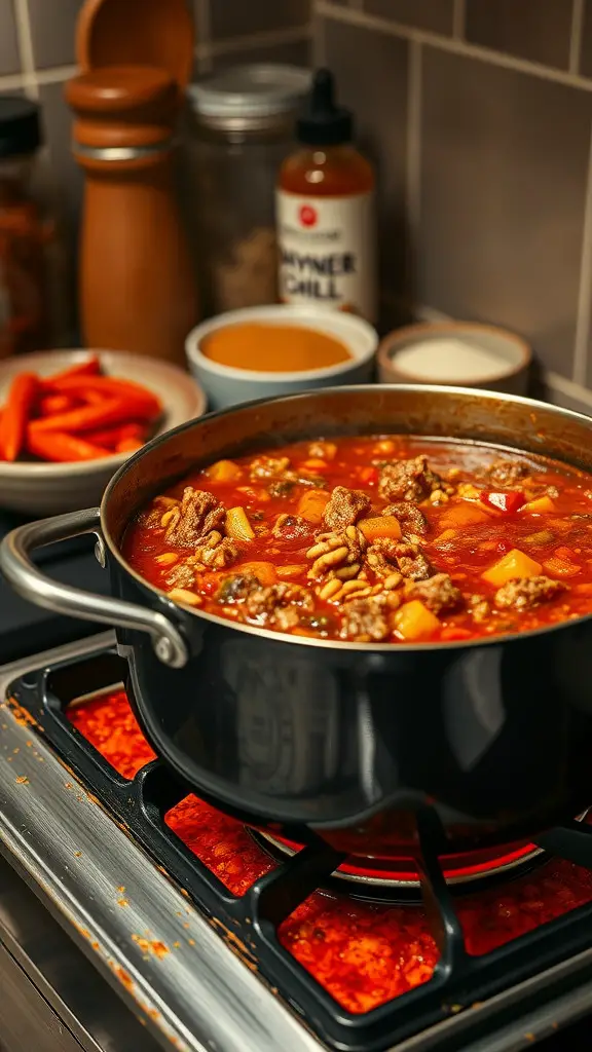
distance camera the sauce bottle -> Looks like 4.3 ft.
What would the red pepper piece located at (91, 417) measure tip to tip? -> 0.2 ft or so.
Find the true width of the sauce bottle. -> 0.2 ft, roughly.
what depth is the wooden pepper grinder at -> Approximately 4.3 ft.
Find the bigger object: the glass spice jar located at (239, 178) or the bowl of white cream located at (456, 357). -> bigger is the glass spice jar
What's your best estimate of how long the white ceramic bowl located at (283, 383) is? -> It's 0.4 ft long.
